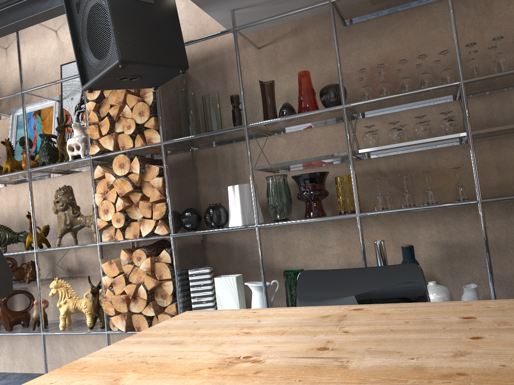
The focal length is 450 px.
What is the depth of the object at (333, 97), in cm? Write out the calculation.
Edge pixels: (319, 95), (346, 95)
Physical size ≈ 15.2 cm
Size in the image = 346 − 319 = 27 px
Depth = focal length × physical size ÷ size in the image = 450 × 15.2 ÷ 27 = 253.3 cm
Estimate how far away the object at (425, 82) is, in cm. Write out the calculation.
Edge pixels: (420, 63), (420, 97)
Physical size ≈ 18.4 cm
Size in the image = 97 − 63 = 34 px
Depth = focal length × physical size ÷ size in the image = 450 × 18.4 ÷ 34 = 243.5 cm
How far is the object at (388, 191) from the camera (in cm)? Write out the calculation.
Edge pixels: (382, 177), (391, 209)
Physical size ≈ 18.0 cm
Size in the image = √((391 − 382)² + (209 − 177)²) = 33 px
Depth = focal length × physical size ÷ size in the image = 450 × 18.0 ÷ 33 = 245.5 cm
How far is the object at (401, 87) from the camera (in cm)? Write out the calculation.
Edge pixels: (401, 69), (399, 103)
Physical size ≈ 18.6 cm
Size in the image = √((401 − 399)² + (103 − 69)²) = 34 px
Depth = focal length × physical size ÷ size in the image = 450 × 18.6 ÷ 34 = 246.2 cm
